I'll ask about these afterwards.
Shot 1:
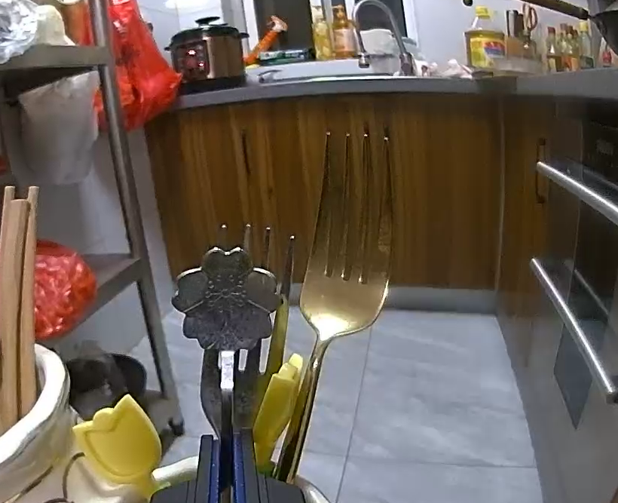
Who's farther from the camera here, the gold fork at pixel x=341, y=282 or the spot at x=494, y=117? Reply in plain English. The spot at x=494, y=117 is further away.
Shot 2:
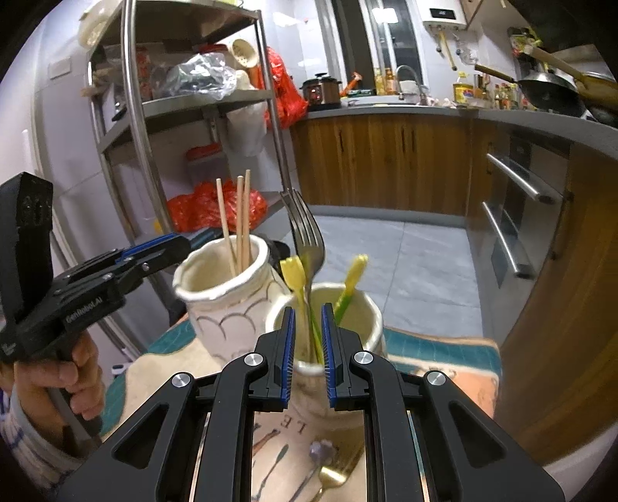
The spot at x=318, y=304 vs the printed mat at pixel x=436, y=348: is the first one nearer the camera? Yes.
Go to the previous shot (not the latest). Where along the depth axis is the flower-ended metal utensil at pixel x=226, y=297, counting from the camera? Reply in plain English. About 0.4 feet.
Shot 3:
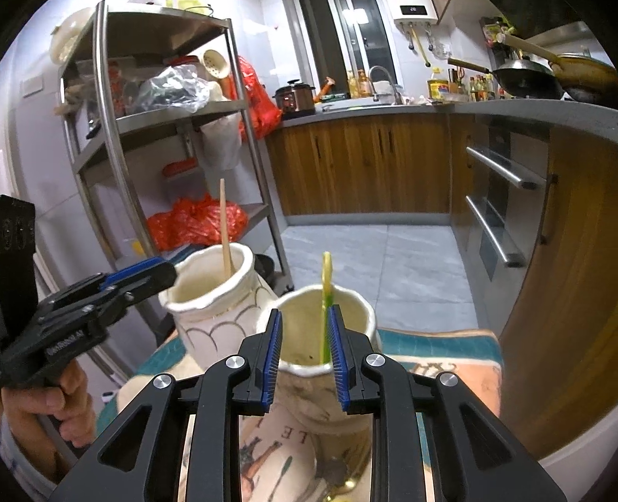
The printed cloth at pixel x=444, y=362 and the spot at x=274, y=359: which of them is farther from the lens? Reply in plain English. The printed cloth at pixel x=444, y=362, I'd say.
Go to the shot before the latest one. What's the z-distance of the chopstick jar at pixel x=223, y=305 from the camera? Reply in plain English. It's roughly 0.5 feet from the lens.
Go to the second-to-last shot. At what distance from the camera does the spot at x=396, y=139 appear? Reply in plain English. I'd say 4.1 feet.
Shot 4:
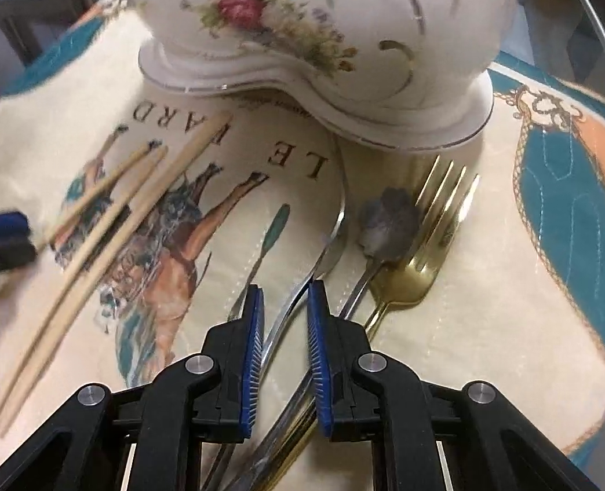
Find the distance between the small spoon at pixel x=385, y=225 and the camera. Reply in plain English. Roughly 0.5 feet.
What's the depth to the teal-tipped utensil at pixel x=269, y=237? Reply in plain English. Depth: 0.5 feet.
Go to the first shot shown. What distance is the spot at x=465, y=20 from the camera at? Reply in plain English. 5.6 feet.
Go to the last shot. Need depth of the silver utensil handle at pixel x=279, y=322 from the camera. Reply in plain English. It's 0.4 feet away.
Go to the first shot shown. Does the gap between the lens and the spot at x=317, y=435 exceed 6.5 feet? No.
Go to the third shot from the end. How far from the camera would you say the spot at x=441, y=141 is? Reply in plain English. Roughly 3.7 feet from the viewpoint.
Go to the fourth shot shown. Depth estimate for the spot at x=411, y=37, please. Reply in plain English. The camera is 0.3 feet from the spot at x=411, y=37.
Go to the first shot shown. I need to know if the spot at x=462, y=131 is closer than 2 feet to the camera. No.
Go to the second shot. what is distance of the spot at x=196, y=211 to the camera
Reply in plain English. It's roughly 2.2 feet from the lens.
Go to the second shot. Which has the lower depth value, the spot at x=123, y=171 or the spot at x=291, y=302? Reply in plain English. Closer: the spot at x=291, y=302
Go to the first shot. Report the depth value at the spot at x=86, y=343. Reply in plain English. Estimated at 3.3 feet.
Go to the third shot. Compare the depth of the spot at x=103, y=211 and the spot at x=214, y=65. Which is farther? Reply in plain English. The spot at x=214, y=65 is further.
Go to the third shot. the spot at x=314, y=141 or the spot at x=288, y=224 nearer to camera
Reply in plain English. The spot at x=314, y=141, by the look of it.
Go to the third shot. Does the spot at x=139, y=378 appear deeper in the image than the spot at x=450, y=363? Yes.
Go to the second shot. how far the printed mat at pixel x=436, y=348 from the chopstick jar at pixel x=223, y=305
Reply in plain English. They're about 0.8 feet apart.
